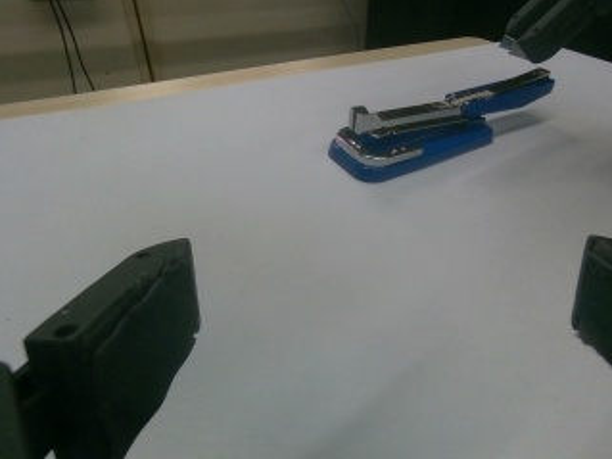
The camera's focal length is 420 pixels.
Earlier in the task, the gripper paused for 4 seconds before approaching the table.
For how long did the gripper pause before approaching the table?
The gripper paused for 4 seconds.
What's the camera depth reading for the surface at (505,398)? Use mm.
160 millimetres
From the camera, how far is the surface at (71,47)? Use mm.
1241 millimetres
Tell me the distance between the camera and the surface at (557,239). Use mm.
235 millimetres
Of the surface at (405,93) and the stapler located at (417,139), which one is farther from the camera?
the surface at (405,93)
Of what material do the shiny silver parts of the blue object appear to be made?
Metal
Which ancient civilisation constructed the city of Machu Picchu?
The Inca civilisation
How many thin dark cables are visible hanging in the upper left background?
Two cables
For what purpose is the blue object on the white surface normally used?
Fastening sheets of paper together
